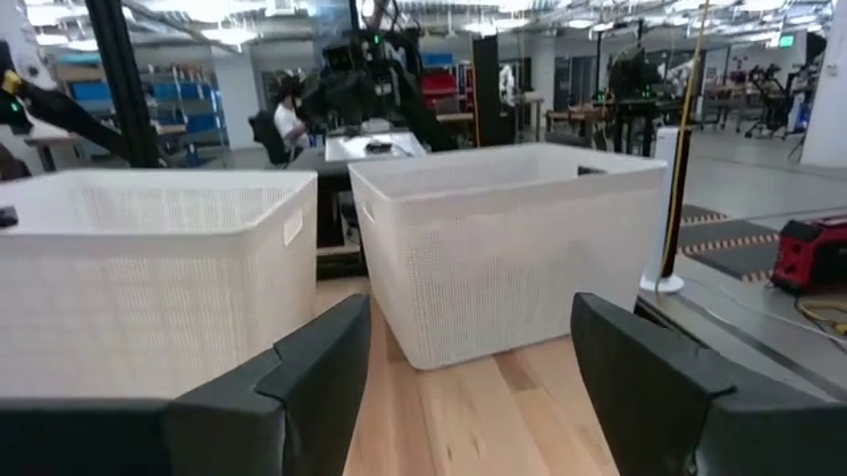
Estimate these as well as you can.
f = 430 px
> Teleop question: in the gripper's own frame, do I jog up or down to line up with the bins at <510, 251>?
down
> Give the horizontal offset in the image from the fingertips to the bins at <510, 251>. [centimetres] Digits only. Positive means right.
8.1
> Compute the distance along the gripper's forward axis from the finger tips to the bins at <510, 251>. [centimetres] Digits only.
35.2
